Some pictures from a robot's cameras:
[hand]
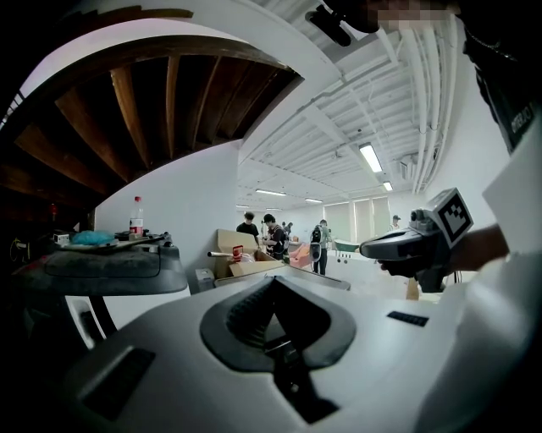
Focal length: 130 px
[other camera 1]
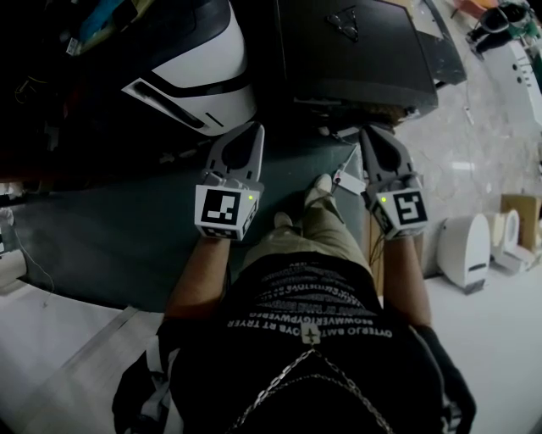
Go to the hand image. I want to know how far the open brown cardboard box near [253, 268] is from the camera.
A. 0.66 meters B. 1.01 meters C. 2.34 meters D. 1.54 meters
B.

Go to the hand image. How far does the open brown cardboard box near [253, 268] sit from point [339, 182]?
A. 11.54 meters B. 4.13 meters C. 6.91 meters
B.

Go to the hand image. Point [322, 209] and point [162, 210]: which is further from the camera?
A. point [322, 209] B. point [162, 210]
A.

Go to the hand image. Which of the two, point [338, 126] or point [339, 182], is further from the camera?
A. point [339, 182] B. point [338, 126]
A.

